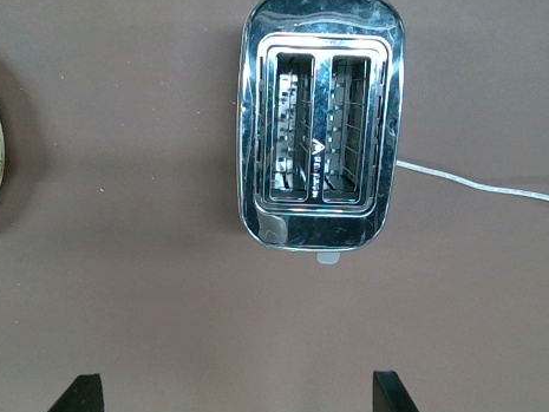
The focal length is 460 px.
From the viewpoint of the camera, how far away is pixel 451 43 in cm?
59.0

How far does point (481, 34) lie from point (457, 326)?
0.41 m

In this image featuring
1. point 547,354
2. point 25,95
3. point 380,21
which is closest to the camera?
point 380,21

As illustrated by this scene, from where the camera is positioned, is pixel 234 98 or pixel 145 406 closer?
pixel 234 98

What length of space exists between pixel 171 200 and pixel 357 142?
280mm

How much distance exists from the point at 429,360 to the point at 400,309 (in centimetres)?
9.9

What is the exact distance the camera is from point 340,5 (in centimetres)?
40.7

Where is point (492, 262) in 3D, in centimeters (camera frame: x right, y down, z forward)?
(31.6, 8.2, 66.1)

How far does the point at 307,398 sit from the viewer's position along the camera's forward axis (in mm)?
709

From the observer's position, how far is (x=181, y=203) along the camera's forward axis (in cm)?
63.4

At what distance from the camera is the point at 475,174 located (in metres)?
0.63

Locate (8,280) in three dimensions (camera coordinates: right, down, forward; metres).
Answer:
(-0.389, 0.109, 0.657)

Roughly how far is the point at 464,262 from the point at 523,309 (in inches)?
4.85

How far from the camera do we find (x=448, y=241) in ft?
2.14

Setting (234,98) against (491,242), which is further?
(491,242)

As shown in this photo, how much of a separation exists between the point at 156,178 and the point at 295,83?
24.1 cm

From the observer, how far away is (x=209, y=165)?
24.49 inches

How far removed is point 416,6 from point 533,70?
177 mm

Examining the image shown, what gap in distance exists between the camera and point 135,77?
594mm

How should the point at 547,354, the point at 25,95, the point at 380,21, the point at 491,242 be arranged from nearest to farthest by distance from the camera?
the point at 380,21, the point at 25,95, the point at 491,242, the point at 547,354

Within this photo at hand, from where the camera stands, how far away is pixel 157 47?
58.6 cm

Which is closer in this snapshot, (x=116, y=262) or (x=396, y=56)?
(x=396, y=56)

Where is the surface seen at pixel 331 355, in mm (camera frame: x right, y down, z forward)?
(86, 229, 692)
